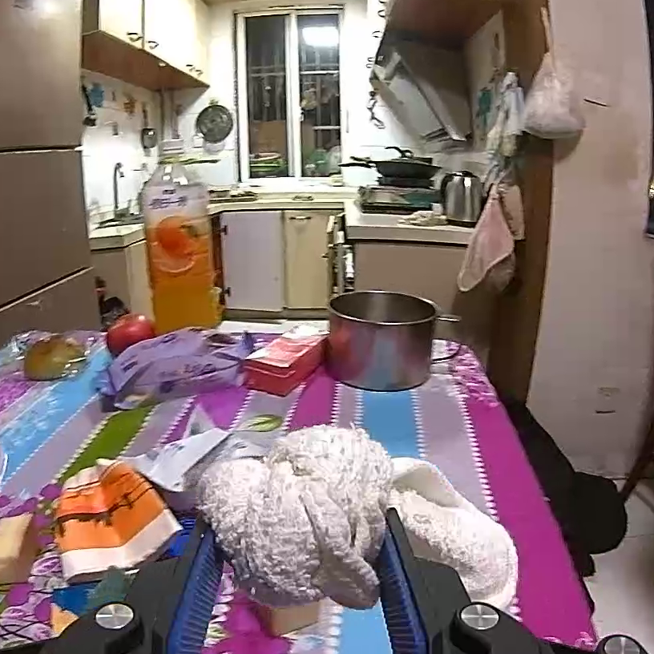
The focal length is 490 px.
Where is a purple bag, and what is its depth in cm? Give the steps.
Position in the image: (188, 361)
Edges: (103, 379), (256, 347)
Size in pixels = sqrt((256 - 103)^2 + (379 - 347)^2) = 156 px
Actual size ≈ 19.0 cm
Distance from the camera = focal length * actual size / size in pixels = 490 * 19.0 / 156 = 59.7 cm
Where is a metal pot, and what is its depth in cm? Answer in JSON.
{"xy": [380, 333], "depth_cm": 55.1}
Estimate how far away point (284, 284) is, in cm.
310.4
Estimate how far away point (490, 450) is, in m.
0.46
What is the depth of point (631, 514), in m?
1.36
